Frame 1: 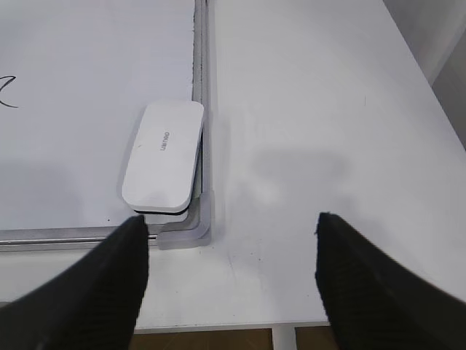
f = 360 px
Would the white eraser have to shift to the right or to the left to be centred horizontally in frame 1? right
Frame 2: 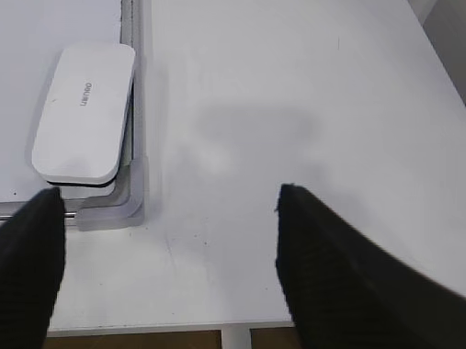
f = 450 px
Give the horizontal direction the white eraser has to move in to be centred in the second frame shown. right
